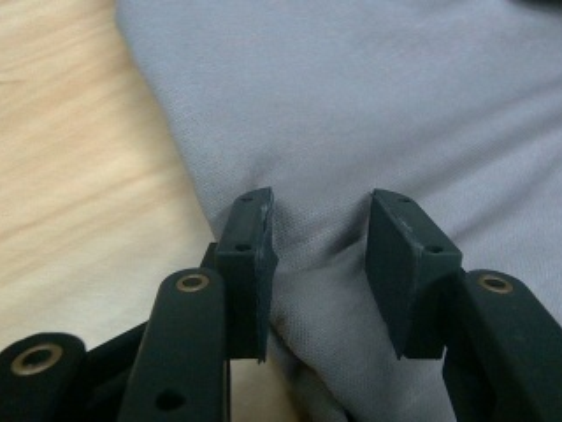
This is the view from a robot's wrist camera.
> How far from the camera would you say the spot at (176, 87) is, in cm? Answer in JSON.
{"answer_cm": 12.0}
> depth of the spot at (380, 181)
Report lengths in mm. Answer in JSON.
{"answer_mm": 104}
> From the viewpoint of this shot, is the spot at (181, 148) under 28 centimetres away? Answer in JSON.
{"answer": true}
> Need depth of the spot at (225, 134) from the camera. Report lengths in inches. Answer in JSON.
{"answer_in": 4.4}
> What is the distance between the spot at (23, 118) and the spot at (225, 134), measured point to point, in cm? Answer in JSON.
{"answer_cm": 8.6}
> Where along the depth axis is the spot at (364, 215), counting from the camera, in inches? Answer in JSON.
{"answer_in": 4.0}
